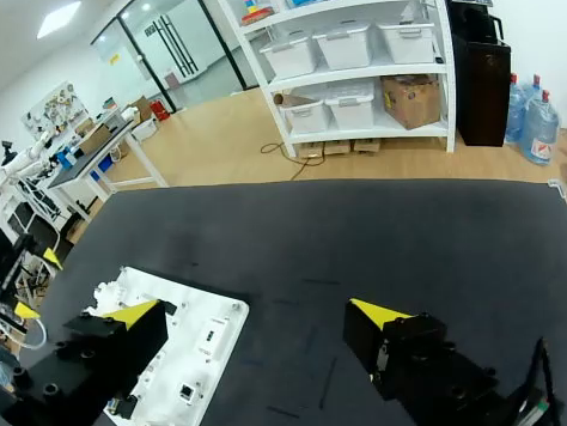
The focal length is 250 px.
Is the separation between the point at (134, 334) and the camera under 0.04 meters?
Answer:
no
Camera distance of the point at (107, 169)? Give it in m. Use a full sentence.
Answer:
Seen from the camera, the point at (107, 169) lies at a depth of 2.962 meters.
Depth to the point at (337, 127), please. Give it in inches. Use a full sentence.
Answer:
The distance from the camera to the point at (337, 127) is 60.2 inches.
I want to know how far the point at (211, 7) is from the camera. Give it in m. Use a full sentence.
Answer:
In camera coordinates, the point at (211, 7) has a depth of 2.182 meters.
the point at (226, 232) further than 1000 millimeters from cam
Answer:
no
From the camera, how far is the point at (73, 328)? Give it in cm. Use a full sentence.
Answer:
The z-distance from the camera to the point at (73, 328) is 5.5 centimeters.
